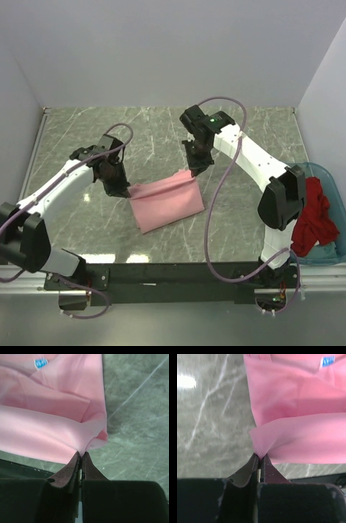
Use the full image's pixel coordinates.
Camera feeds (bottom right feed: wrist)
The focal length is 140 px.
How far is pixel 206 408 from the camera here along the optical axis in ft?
0.676

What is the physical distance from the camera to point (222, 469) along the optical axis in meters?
0.292

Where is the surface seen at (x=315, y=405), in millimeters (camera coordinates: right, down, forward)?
(94, -58, 238)

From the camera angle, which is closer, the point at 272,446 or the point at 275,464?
the point at 272,446

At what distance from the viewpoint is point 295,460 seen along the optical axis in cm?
15.3

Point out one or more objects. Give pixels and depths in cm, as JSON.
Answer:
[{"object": "blue neck label", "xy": [327, 361], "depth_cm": 20.2}]

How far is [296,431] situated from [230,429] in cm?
12.9

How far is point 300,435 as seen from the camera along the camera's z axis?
14.4cm

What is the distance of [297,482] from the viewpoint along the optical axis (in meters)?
0.406

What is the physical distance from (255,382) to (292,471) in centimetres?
25.5

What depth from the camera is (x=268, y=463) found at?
0.359 ft

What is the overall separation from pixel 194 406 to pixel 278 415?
127 mm

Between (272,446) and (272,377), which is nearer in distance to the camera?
(272,446)

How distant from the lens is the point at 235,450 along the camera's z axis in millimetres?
269

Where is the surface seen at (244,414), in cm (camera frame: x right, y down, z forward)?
(-2.7, -3.9, 22.7)

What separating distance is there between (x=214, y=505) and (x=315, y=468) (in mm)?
400

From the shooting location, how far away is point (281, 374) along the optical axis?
197mm

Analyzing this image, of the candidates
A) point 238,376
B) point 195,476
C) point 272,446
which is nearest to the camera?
point 272,446
